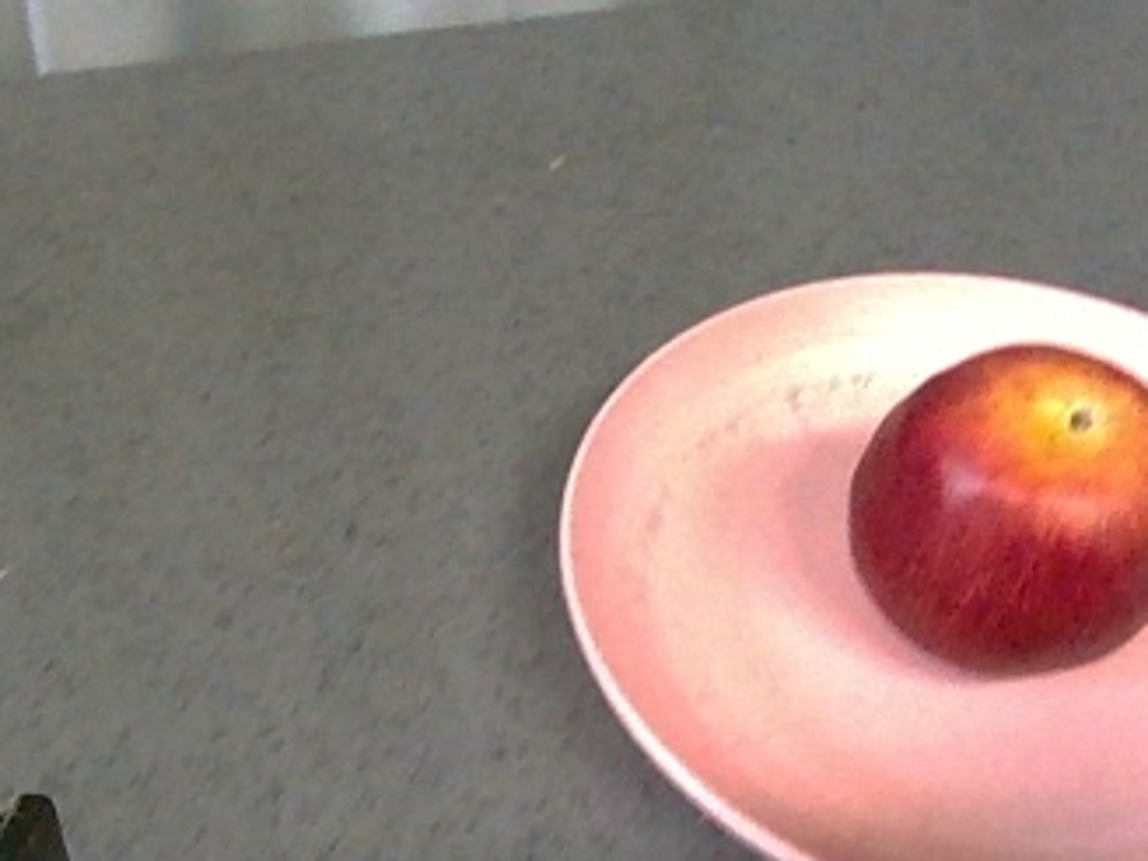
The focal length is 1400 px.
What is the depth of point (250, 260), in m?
0.506
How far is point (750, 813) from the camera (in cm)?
31.6
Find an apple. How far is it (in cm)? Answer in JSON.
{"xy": [1023, 491], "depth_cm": 31.6}
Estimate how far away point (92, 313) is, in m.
0.488
